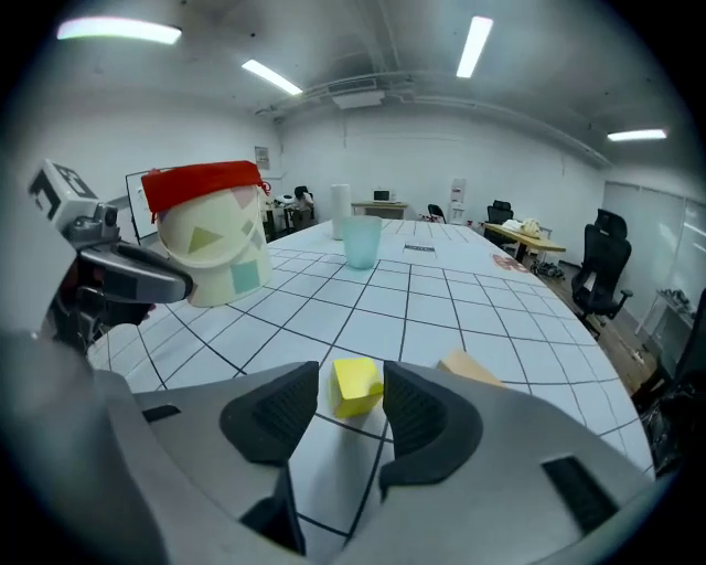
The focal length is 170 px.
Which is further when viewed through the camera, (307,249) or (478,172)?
(478,172)

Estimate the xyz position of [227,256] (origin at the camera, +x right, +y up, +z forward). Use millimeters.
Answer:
(-175, 33, 206)

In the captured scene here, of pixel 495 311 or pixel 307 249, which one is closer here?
pixel 495 311

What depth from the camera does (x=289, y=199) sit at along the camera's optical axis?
3032 mm

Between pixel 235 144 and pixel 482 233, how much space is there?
533.7cm

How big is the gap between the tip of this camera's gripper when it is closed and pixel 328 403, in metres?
0.047

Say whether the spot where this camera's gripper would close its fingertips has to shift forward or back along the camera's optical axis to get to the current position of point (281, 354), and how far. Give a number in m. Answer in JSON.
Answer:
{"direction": "forward", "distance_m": 0.049}

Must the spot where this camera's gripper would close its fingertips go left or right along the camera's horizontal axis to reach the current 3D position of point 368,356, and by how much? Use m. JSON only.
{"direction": "right", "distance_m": 0.025}

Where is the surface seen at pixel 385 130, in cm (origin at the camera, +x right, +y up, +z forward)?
(72.2, 306.1, 271.8)

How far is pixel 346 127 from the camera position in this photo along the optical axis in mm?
2912

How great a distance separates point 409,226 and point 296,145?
4.411m

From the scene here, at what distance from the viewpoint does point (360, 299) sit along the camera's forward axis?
24.2 centimetres

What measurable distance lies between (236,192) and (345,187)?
0.350 meters

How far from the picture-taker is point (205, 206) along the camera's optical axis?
0.164 metres

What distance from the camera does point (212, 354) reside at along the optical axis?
14.6 centimetres

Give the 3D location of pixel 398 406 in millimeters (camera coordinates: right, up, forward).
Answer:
(29, -76, 84)

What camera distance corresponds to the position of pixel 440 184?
9.297 ft

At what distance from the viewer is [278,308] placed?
223 mm

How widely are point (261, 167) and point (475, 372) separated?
4.627m

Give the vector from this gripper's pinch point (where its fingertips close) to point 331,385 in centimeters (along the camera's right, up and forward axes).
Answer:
(-0.8, -3.3, 1.5)

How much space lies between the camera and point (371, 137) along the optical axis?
2.872m

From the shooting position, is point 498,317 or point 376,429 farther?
point 498,317

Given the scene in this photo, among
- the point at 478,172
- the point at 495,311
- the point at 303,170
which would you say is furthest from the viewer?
the point at 303,170

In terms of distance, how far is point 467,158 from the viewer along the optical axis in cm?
242.4

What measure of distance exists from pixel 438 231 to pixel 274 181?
437.4 cm

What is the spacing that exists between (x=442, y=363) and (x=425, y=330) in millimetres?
55

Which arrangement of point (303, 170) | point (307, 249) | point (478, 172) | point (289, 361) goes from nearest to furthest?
point (289, 361), point (307, 249), point (478, 172), point (303, 170)
